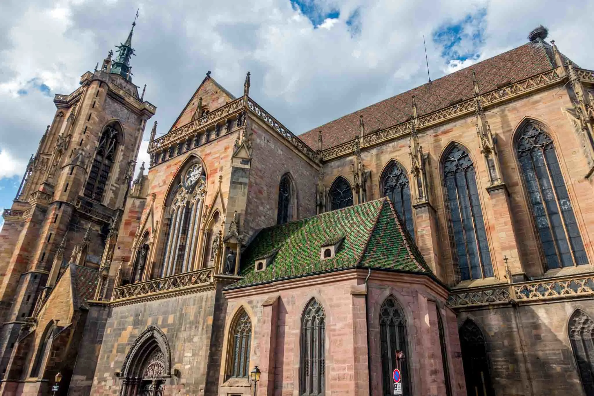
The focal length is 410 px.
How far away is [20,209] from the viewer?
2861cm

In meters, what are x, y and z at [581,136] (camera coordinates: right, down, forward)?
(10.49, -2.27, 15.29)

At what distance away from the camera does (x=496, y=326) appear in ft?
45.6

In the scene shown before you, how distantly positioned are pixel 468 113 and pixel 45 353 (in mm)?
20778

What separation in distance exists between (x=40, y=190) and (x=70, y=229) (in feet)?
11.0

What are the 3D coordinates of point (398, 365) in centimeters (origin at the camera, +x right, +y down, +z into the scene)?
(253, 419, 1035)

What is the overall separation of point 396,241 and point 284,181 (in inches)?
311

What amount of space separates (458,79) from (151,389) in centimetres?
2190

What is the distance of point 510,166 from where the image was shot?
16.9m

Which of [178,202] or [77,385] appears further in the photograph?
[178,202]

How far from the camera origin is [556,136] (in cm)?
1634

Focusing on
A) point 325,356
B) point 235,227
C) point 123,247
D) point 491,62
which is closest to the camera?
point 325,356

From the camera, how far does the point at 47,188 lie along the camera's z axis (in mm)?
28109

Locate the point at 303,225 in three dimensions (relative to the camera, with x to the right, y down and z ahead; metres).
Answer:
(0.25, 1.08, 16.09)

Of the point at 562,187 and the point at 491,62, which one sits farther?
the point at 491,62

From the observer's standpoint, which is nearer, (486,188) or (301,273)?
(301,273)

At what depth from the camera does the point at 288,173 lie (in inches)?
784

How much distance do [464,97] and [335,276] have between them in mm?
14295

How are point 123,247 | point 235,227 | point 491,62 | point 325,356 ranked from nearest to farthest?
point 325,356
point 235,227
point 123,247
point 491,62

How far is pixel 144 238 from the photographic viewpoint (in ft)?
61.9

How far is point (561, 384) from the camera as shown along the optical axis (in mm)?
12312

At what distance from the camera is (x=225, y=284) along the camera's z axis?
14.0 m

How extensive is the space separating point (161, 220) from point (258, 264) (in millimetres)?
6616
